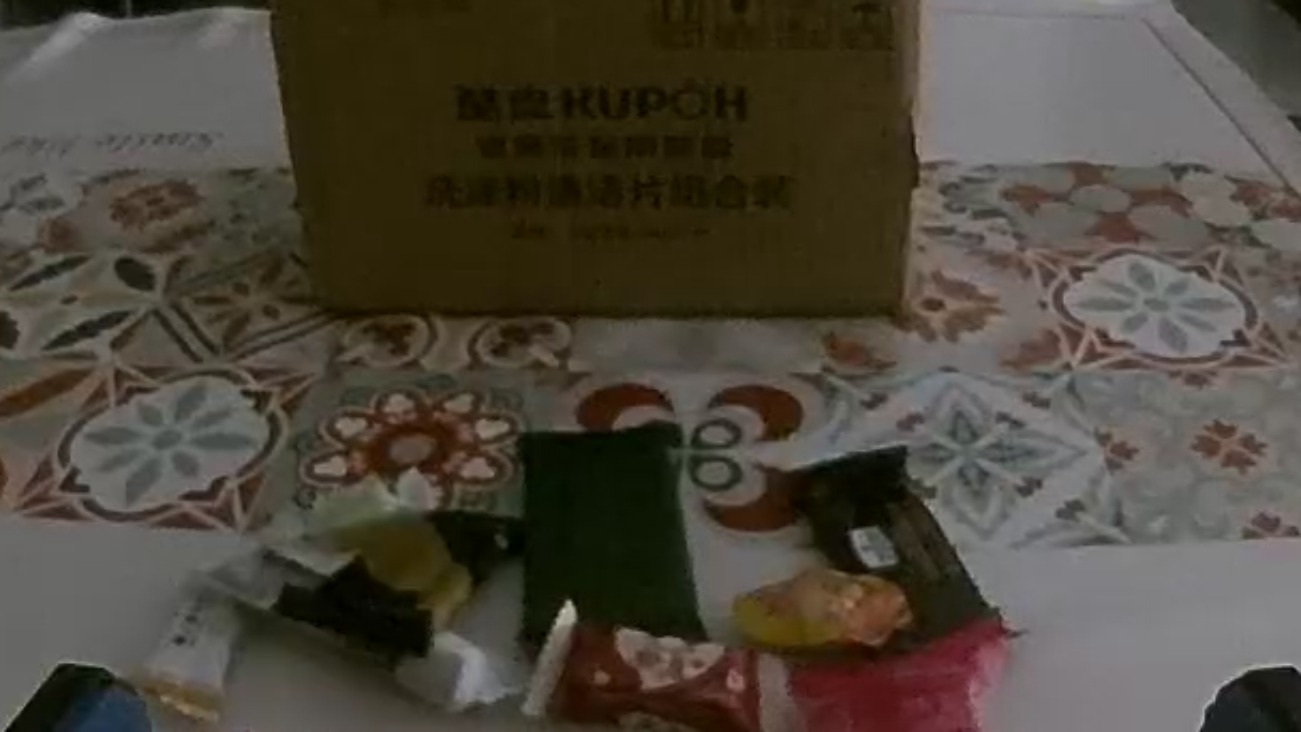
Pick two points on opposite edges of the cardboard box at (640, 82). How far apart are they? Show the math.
Real size: about 22.3 cm
Opposite edges: (281, 82), (916, 82)
Size in pixels = 916 - 281 = 635 px
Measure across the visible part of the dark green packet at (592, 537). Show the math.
Real size: about 4.5 cm
Opposite edges: (525, 545), (682, 527)
Size in pixels = sqrt((682 - 525)^2 + (545 - 527)^2) = 158 px
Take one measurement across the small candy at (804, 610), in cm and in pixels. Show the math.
Real size: about 4.6 cm
Opposite edges: (732, 610), (910, 610)
Size in pixels = 910 - 732 = 178 px
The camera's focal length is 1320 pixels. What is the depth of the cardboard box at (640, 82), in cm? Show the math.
Depth = focal length * real size / size in pixels = 1320 * 22.3 / 635 = 46.4 cm
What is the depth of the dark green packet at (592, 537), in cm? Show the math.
Depth = focal length * real size / size in pixels = 1320 * 4.5 / 158 = 37.6 cm
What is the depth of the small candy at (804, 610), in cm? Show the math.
Depth = focal length * real size / size in pixels = 1320 * 4.6 / 178 = 34.1 cm
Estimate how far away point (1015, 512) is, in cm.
38.8
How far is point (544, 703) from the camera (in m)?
0.311
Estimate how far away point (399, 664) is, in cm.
31.9
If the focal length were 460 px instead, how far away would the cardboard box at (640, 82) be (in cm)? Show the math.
Depth = focal length * real size / size in pixels = 460 * 22.3 / 635 = 16.2 cm
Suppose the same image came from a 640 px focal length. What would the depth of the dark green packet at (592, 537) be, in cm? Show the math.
Depth = focal length * real size / size in pixels = 640 * 4.5 / 158 = 18.2 cm
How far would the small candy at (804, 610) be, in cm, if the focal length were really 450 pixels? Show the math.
Depth = focal length * real size / size in pixels = 450 * 4.6 / 178 = 11.6 cm
